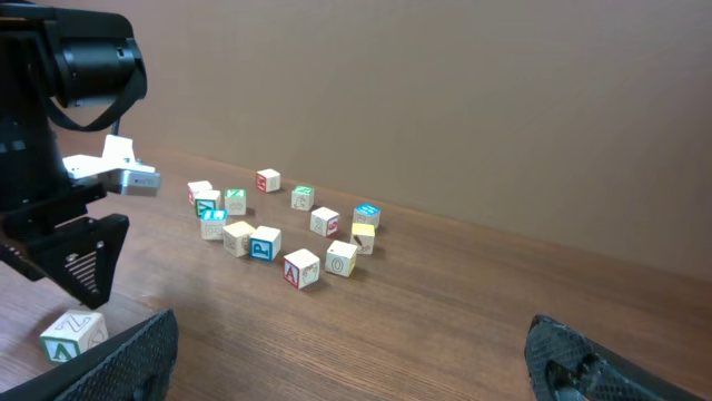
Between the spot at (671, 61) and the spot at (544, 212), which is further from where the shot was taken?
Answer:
Looks like the spot at (544, 212).
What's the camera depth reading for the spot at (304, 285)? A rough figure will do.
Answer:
Depth: 405 millimeters.
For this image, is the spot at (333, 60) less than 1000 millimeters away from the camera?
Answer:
Yes
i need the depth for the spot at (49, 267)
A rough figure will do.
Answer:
I'd estimate 247 millimeters.
